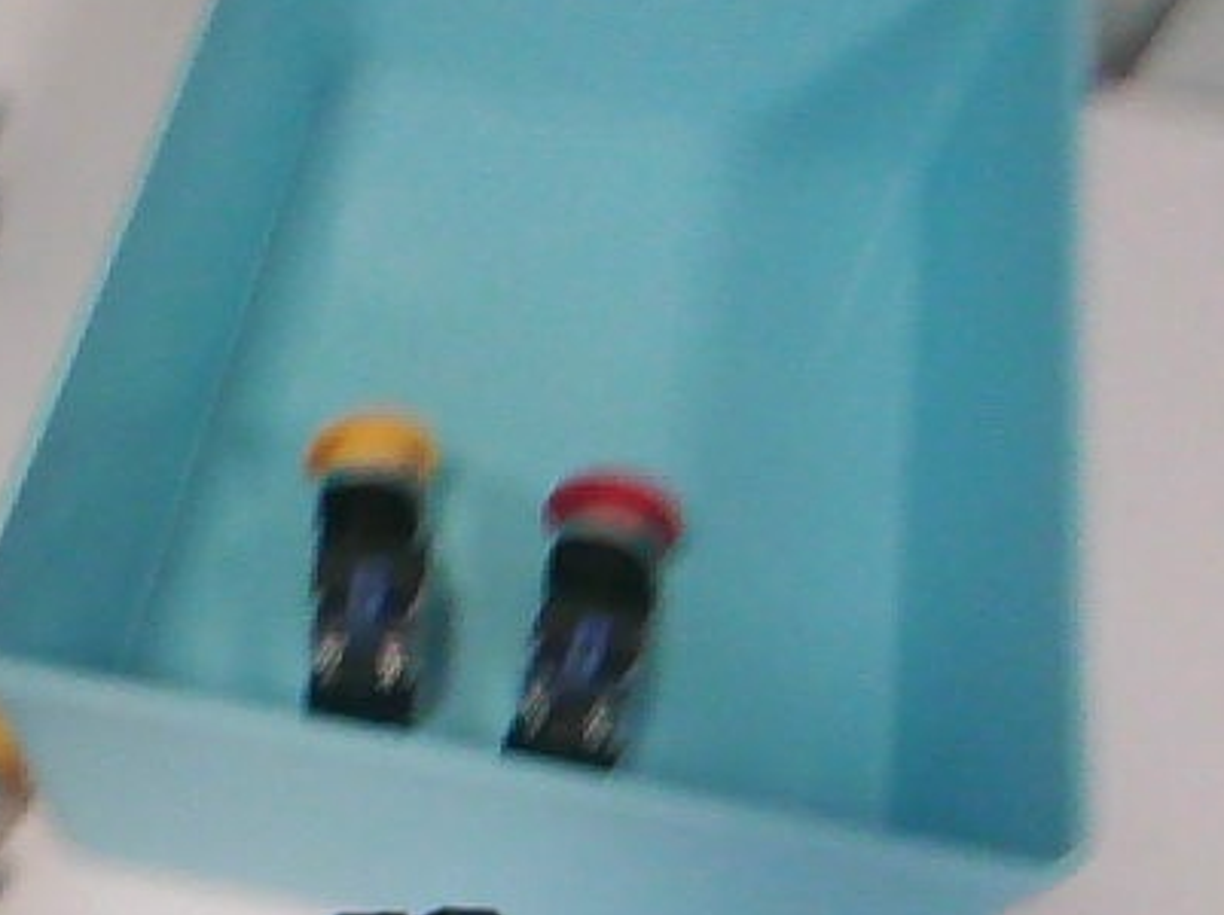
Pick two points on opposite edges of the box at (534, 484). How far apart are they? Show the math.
Real size ~ 24.4 cm
Edges: (16, 484), (1075, 484)
Size in pixels = 1075 - 16 = 1059 px
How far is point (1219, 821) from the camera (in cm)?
44.9
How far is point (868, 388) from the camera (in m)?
0.511
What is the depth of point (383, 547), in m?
0.390
